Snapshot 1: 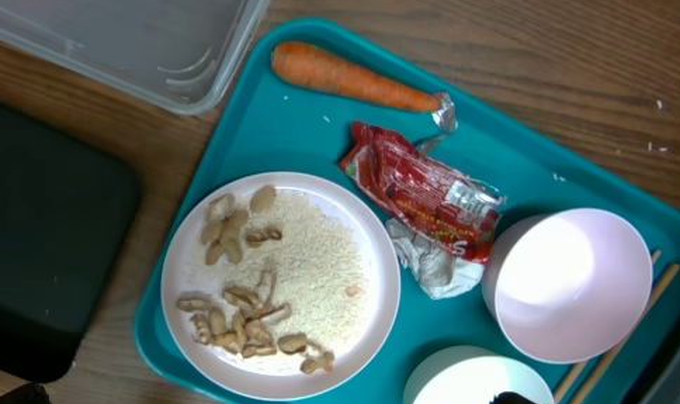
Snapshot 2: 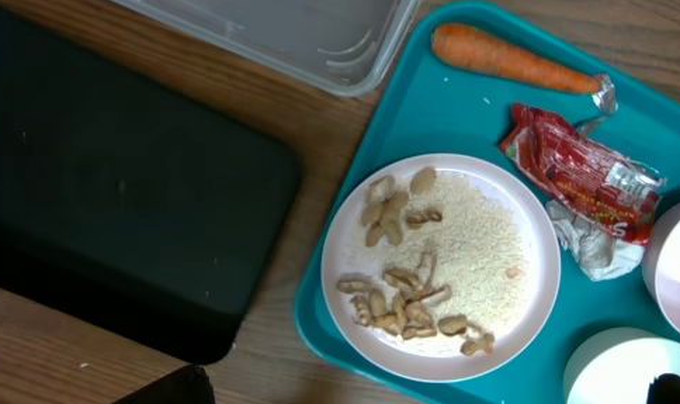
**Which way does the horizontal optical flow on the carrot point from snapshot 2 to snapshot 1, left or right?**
left

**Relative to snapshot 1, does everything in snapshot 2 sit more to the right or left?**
right

